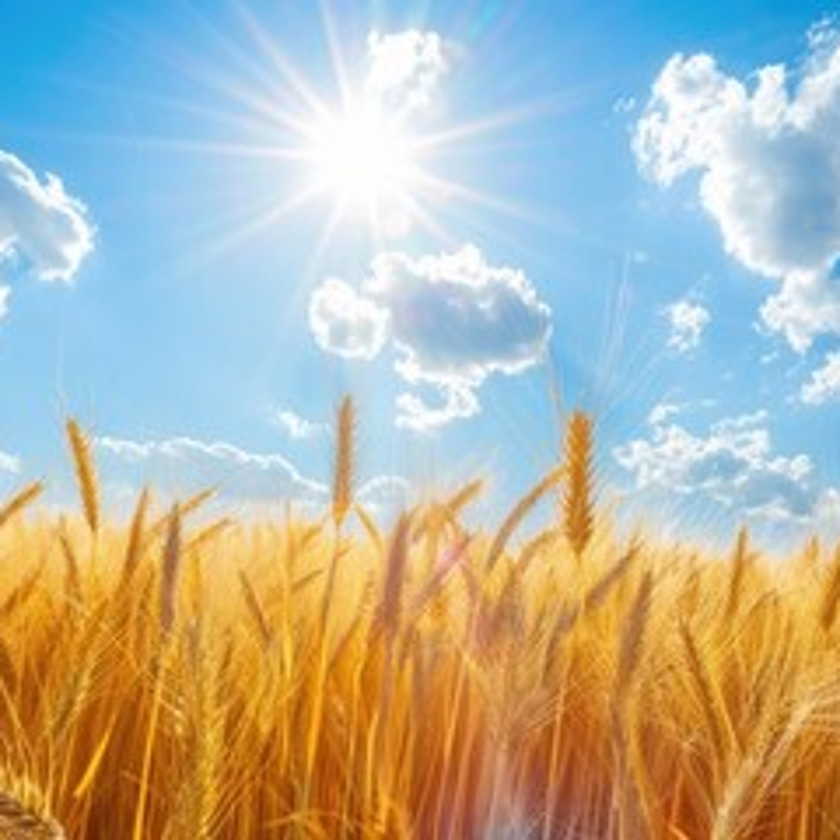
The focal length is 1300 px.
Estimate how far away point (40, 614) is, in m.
0.560
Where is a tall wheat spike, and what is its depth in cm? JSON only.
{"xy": [579, 481], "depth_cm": 75.5}
